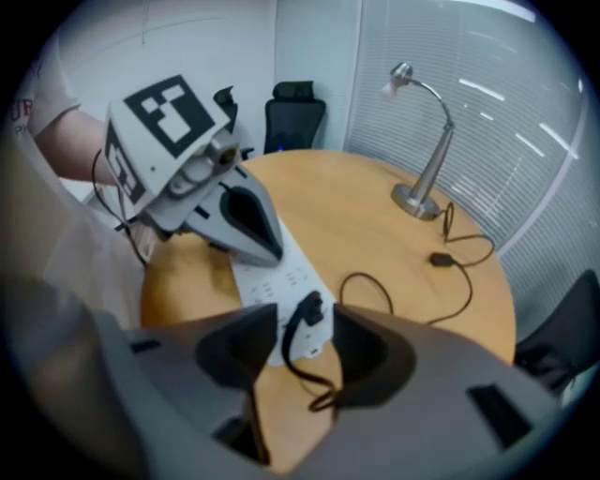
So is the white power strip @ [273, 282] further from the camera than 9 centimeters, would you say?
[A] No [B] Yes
[B]
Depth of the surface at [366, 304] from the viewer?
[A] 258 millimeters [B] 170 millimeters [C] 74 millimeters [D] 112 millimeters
[B]
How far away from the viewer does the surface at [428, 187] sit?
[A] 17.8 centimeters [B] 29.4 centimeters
[B]
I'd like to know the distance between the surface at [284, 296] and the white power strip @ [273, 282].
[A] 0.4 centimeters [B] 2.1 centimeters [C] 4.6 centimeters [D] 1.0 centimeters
[B]
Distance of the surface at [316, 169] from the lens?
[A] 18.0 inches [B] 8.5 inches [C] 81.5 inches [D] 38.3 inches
[A]
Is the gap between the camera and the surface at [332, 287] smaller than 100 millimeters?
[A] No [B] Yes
[A]
